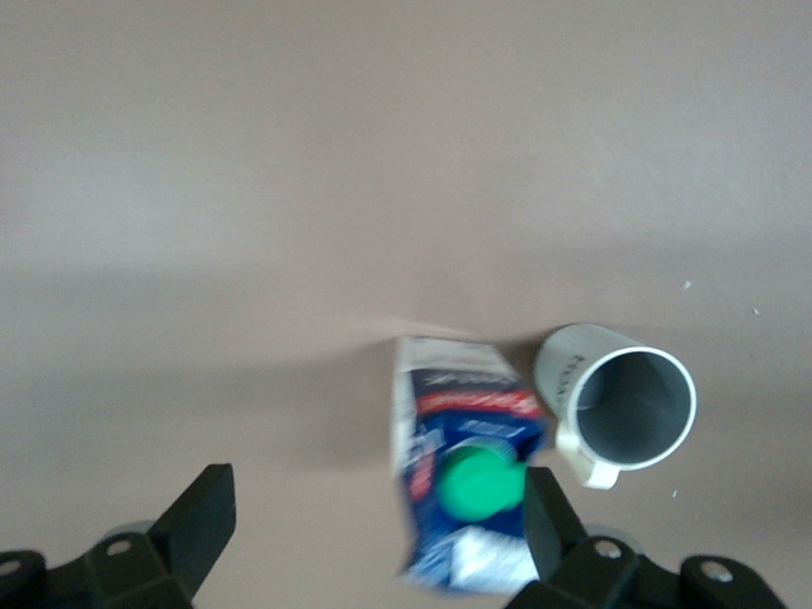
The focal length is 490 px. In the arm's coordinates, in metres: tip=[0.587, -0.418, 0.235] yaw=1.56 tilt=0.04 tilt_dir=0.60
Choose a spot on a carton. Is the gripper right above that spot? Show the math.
Carton: at (463, 476)
Going straight down, the gripper lands at: (390, 350)
Error right in the picture ≈ 0.033 m
Error up in the picture ≈ -0.014 m
Picture right, in the arm's axes = (cos(yaw), sin(yaw)) = (cos(1.56), sin(1.56)) = (0.011, 1.000)
Picture up, in the arm's axes = (-sin(yaw), cos(yaw)) = (-1.000, 0.011)
Move = error right × picture right + error up × picture up = 0.033 × (0.011, 1.000) + (-0.014) × (-1.000, 0.011) = (0.014, 0.033) m
Goal = tip + move = (0.587, -0.418) + (0.014, 0.033) = (0.601, -0.385) m
Distance to move = √(0.014² + 0.033²) = 0.036 m
Lined up (within 0.02 m)? 0.036 ≥ 0.02, so no
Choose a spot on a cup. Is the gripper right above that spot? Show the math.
Cup: at (618, 402)
Going straight down, the gripper lands at: (390, 350)
Error right in the picture ≈ 0.178 m
Error up in the picture ≈ -0.041 m
Picture right, in the arm's axes = (cos(yaw), sin(yaw)) = (cos(1.56), sin(1.56)) = (0.011, 1.000)
Picture up, in the arm's axes = (-sin(yaw), cos(yaw)) = (-1.000, 0.011)
Move = error right × picture right + error up × picture up = 0.178 × (0.011, 1.000) + (-0.041) × (-1.000, 0.011) = (0.043, 0.178) m
Goal = tip + move = (0.587, -0.418) + (0.043, 0.178) = (0.630, -0.240) m
Distance to move = √(0.043² + 0.178²) = 0.183 m
Lined up (within 0.02 m)? 0.183 ≥ 0.02, so no
